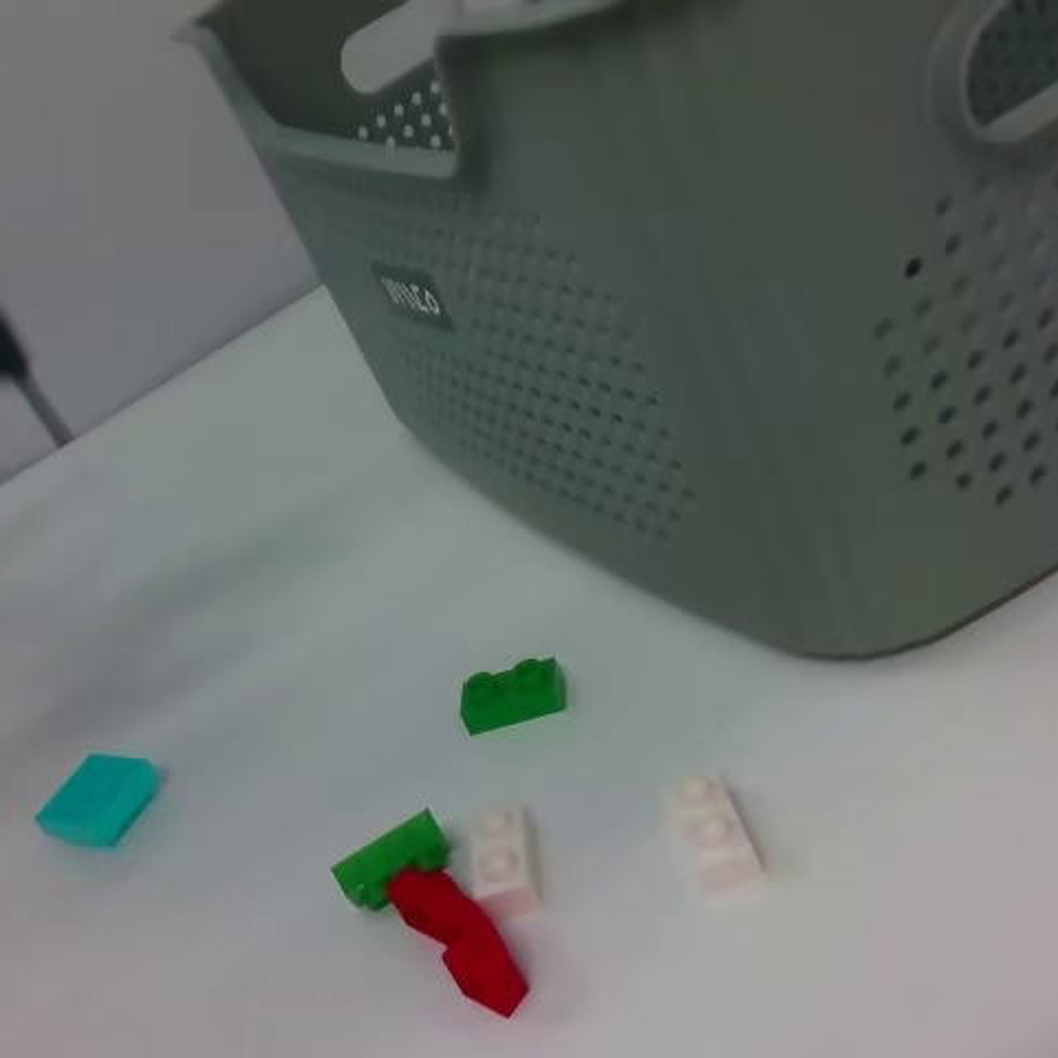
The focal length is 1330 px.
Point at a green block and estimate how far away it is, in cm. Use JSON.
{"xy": [415, 843], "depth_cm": 36.9}
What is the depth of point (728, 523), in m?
0.354
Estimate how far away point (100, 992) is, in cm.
39.7
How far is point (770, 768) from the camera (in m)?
0.354
